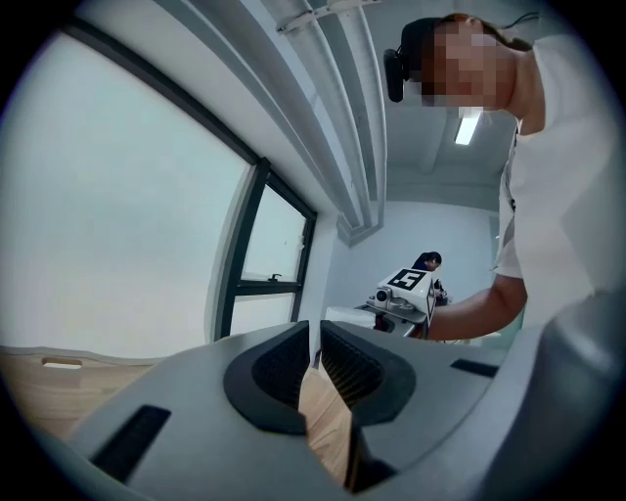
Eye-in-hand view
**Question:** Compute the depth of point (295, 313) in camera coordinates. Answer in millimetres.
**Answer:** approx. 1552 millimeters

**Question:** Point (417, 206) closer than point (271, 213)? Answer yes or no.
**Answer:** no

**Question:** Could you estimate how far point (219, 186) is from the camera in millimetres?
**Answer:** approx. 759 millimeters

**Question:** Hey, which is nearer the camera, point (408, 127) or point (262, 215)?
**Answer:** point (262, 215)

